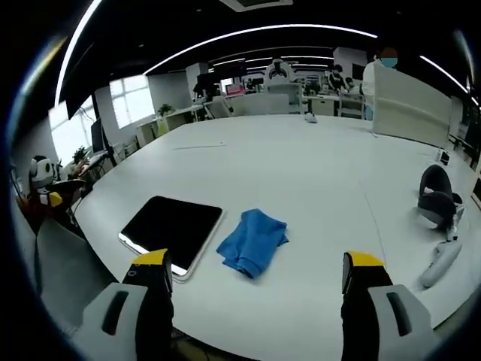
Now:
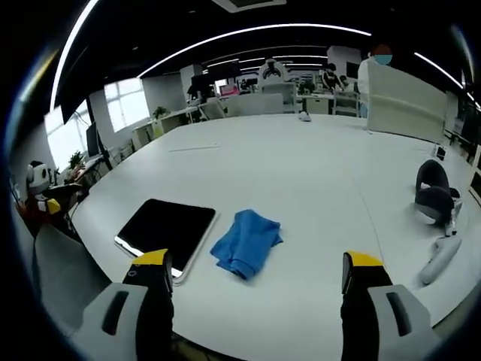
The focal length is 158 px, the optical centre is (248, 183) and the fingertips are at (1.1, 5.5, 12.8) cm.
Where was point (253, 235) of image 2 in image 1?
[260, 235]
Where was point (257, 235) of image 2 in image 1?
[264, 234]
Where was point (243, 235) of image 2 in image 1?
[249, 234]
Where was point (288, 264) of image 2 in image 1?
[294, 263]
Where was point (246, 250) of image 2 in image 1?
[252, 249]
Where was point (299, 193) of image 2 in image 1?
[305, 194]
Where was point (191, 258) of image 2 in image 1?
[197, 256]
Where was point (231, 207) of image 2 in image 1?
[237, 207]
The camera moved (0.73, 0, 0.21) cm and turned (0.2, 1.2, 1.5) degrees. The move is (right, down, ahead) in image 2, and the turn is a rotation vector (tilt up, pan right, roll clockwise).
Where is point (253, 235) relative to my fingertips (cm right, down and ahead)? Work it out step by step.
Match in image 1: (260, 235)
Lens distortion: small
Corrected for the turn = (260, 235) rotated by (-0.2, -1.2, -1.5) degrees = (258, 235)
Disparity in x = 258 - 253 = 5 px, too small to triangulate
Depth by eye ~ 22.6 cm
Right of the camera ~ 0.7 cm
Down from the camera ~ 7.8 cm
From the fingertips = (right, down, depth) - fingertips = (0.7, 7.8, 22.6) - (1.1, 5.5, 12.8) = (-0.4, 2.3, 9.8) cm
Is that point where the fingertips would close? no
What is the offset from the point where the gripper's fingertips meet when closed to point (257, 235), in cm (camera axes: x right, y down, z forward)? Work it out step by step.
Match in image 1: (264, 234)
Lens distortion: small
Corrected for the turn = (264, 234) rotated by (-0.2, -1.2, -1.5) degrees = (262, 234)
Disparity in x = 262 - 257 = 5 px, too small to triangulate
Depth by eye ~ 22.8 cm
Right of the camera ~ 1.3 cm
Down from the camera ~ 7.7 cm
From the fingertips = (right, down, depth) - fingertips = (1.3, 7.7, 22.8) - (1.1, 5.5, 12.8) = (0.2, 2.2, 10.0) cm
Is that point where the fingertips would close? no
